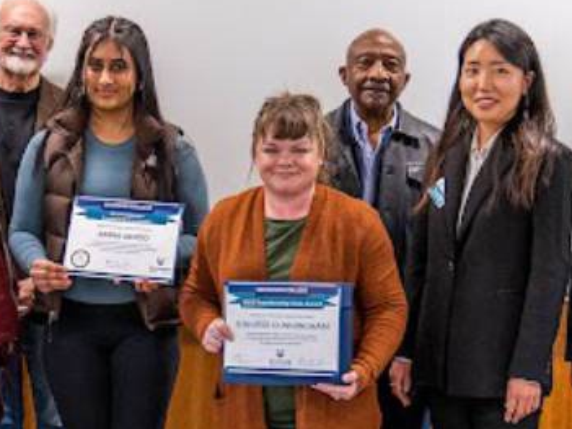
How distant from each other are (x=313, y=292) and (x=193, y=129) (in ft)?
4.88

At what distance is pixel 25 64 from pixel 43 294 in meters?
0.85

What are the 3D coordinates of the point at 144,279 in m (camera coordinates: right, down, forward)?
(-0.35, 0.16, 2.73)

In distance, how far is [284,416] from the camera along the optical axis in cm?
258

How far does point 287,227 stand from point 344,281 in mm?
179

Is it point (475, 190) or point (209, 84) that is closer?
point (475, 190)

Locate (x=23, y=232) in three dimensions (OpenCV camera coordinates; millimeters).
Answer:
(-672, 45, 2854)

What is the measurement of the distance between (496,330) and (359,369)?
1.22ft

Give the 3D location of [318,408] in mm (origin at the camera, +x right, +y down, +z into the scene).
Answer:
(74, 438, 2525)

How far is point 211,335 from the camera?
2.54 metres

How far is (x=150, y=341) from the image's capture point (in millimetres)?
2799

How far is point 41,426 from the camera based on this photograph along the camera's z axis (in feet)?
11.3

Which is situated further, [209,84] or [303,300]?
[209,84]

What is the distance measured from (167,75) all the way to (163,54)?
0.23 ft

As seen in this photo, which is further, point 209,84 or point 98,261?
point 209,84

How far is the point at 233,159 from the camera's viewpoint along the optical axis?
386 centimetres

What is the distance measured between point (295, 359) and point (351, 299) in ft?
0.60

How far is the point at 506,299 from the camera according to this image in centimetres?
265

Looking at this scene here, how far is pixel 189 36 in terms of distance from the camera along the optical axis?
3.79 m

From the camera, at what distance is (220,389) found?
8.62 feet

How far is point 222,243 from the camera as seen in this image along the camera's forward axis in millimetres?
2598
